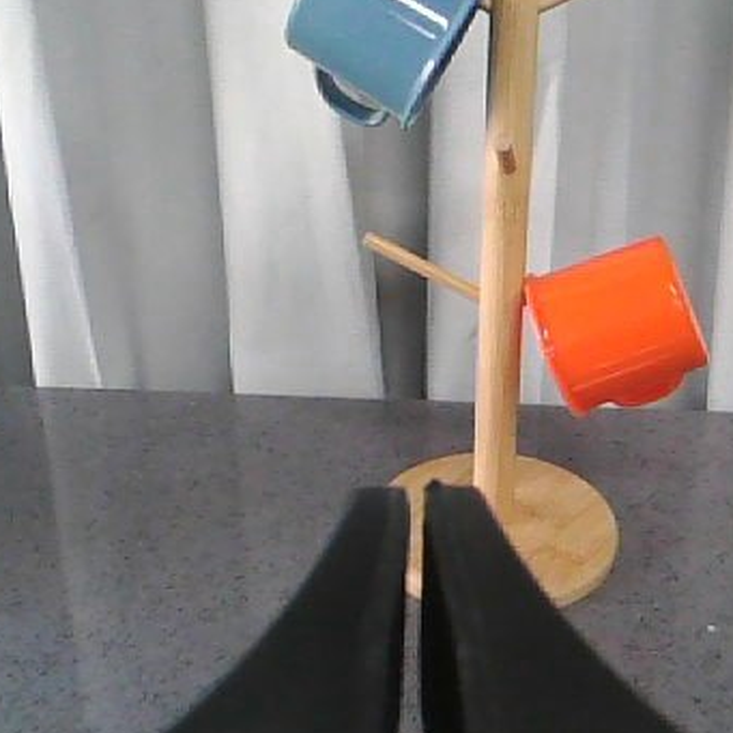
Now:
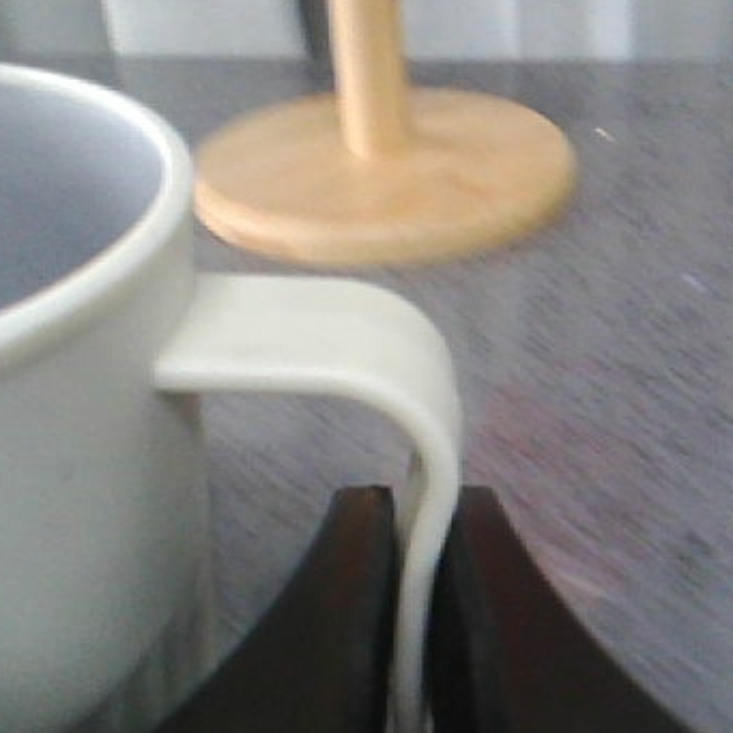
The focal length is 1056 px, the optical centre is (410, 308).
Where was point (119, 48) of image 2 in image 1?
[239, 388]
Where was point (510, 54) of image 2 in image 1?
[535, 401]
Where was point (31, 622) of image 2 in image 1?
out of view
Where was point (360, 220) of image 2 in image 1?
hidden
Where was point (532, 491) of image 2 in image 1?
out of view
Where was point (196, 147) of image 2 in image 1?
hidden
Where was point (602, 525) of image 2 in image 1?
out of view
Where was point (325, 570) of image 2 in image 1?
on the gripper
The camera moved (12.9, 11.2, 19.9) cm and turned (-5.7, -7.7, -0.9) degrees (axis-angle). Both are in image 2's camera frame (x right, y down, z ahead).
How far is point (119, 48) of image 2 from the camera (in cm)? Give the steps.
Match in image 1: (239, 388)
Lens distortion: small
Corrected for the turn = (239, 388) rotated by (5.7, 7.7, 0.9) degrees = (382, 281)
Disparity in x = 382 - 119 = 263 px
Pixels from centre = 382 - 410 = -28 px
Depth = (focal length * move right - pixels from centre * move ahead) / disparity = (1056 * 12.9 - (-28) * 19.9) / 263 = (13622.4 - (-557.2)) / 263 = 14179.6 / 263 = 53.9 cm
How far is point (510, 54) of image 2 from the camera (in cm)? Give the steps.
Match in image 1: (535, 401)
Lens distortion: small
Corrected for the turn = (535, 401) rotated by (5.7, 7.7, 0.9) degrees = (681, 300)
Disparity in y = 300 - 54 = 246 px
Pixels from centre = 300 - 308 = -8 px
Depth = (focal length * move down - pixels from centre * move ahead) / disparity = (1056 * 11.2 - (-8) * 19.9) / 246 = (11827.2 - (-159.2)) / 246 = 11986.4 / 246 = 48.7 cm
